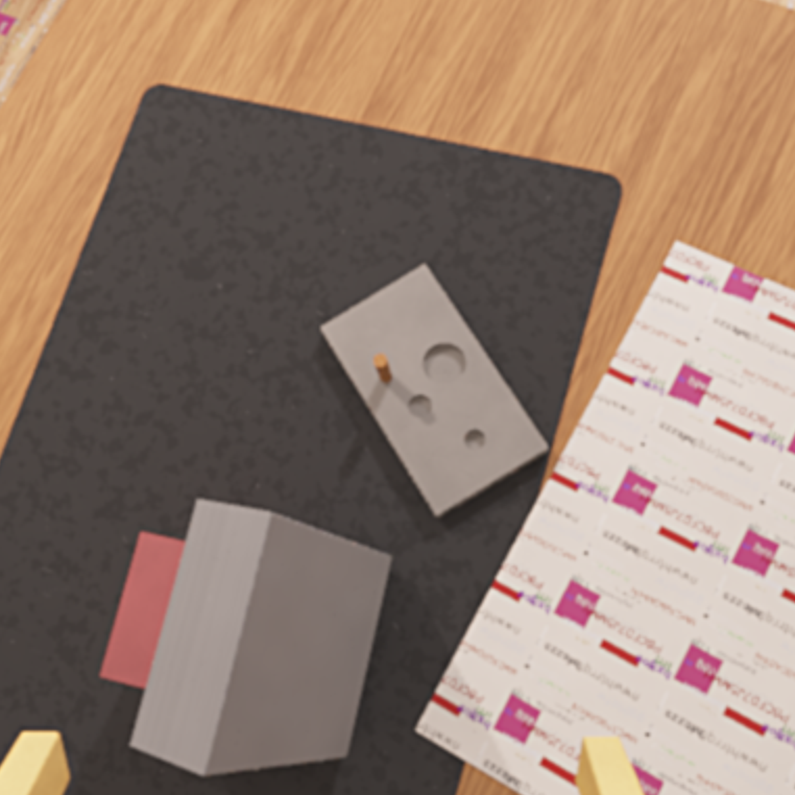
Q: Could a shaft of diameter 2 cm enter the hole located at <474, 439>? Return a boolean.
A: false
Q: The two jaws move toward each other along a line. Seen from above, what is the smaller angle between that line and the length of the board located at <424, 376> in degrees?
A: 59°
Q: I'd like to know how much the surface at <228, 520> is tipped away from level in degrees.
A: 20°
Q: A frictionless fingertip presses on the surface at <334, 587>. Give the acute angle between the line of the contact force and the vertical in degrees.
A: 70°
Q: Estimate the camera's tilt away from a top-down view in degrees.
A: 18°
